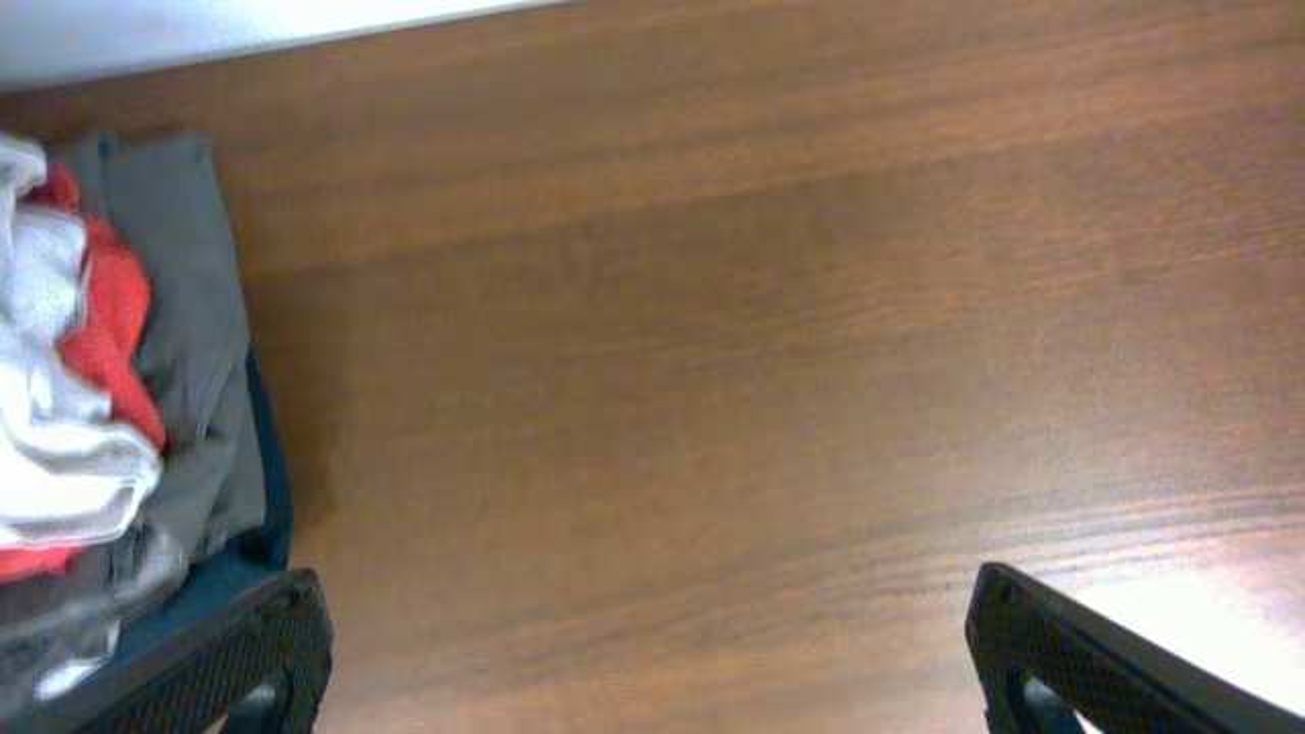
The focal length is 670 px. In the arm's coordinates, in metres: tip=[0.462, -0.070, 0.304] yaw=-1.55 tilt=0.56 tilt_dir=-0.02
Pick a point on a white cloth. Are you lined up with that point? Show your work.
White cloth: at (78, 461)
Where the gripper would land: (638, 476)
Gap right in the image ≈ -0.255 m
Gap up in the image ≈ 0.009 m
Image right, in the arm's axes = (cos(yaw), sin(yaw)) = (cos(-1.55), sin(-1.55)) = (0.021, -1.000)
Image up, in the arm's axes = (-sin(yaw), cos(yaw)) = (1.000, 0.021)
Move = gap right × image right + gap up × image up = -0.255 × (0.021, -1.000) + 0.009 × (1.000, 0.021) = (0.004, 0.255) m
New position = tip + move = (0.462, -0.070) + (0.004, 0.255) = (0.466, 0.185) m
Length of the move = √(0.004² + 0.255²) = 0.255 m
Lined up (within 0.02 m)? 0.255 ≥ 0.02, so no
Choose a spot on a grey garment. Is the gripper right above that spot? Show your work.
Grey garment: at (147, 182)
Where the gripper would land: (638, 476)
Gap right in the image ≈ -0.281 m
Gap up in the image ≈ 0.164 m
Image right, in the arm's axes = (cos(yaw), sin(yaw)) = (cos(-1.55), sin(-1.55)) = (0.021, -1.000)
Image up, in the arm's axes = (-sin(yaw), cos(yaw)) = (1.000, 0.021)
Move = gap right × image right + gap up × image up = -0.281 × (0.021, -1.000) + 0.164 × (1.000, 0.021) = (0.158, 0.284) m
New position = tip + move = (0.462, -0.070) + (0.158, 0.284) = (0.620, 0.214) m
Length of the move = √(0.158² + 0.284²) = 0.325 m
Lined up (within 0.02 m)? 0.325 ≥ 0.02, so no
